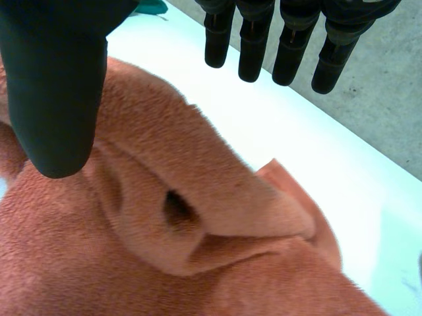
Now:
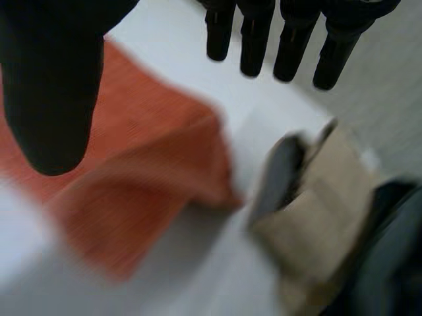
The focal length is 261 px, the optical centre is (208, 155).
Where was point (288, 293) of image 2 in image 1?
out of view
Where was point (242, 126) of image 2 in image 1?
[378, 233]
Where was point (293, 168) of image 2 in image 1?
out of view
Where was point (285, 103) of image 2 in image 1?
[402, 197]
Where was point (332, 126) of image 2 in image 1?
out of view
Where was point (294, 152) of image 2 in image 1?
out of view
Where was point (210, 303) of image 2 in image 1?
out of view
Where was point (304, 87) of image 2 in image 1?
[409, 172]
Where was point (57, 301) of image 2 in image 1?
out of view
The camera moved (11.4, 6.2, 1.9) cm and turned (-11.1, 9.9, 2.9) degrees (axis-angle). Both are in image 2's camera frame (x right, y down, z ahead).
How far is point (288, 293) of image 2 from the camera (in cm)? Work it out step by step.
Match in image 1: out of view, so can't triangulate
Estimated depth ~ 20.7 cm
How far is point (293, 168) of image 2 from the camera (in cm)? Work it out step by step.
Match in image 1: out of view, so can't triangulate
Estimated depth ~ 32.8 cm
